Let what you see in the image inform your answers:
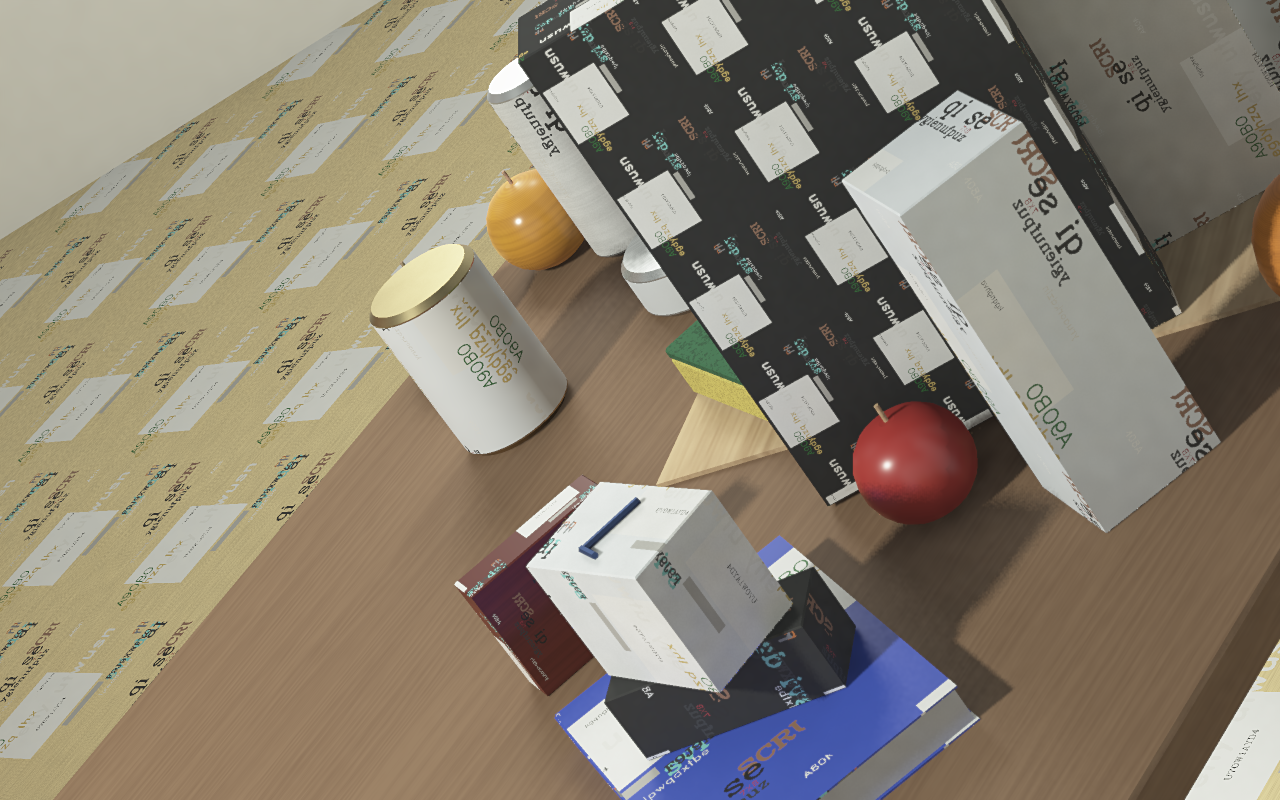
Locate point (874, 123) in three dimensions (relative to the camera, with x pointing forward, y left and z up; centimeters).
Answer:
(153.9, -11.2, 13.2)

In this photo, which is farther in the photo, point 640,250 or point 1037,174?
point 640,250

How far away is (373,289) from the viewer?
13.860 feet

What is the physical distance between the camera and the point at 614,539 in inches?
57.03

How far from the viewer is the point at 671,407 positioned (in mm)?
1834

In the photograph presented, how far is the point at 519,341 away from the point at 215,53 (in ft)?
11.189

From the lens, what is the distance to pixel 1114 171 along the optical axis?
1633mm

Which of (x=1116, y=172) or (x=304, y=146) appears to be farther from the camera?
(x=304, y=146)

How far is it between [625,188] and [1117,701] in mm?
357

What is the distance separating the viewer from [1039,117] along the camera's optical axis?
1.540 metres

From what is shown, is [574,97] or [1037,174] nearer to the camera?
[1037,174]

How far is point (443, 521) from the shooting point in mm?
1885

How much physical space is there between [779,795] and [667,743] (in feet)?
0.296

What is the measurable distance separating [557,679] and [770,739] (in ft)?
0.704

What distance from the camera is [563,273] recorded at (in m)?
2.069

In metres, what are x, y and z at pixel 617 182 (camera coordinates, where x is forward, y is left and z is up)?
(1.549, 0.011, 0.105)

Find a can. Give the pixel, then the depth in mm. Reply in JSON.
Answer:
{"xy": [468, 349], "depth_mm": 1873}

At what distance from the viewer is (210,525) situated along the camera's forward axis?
392.1 cm
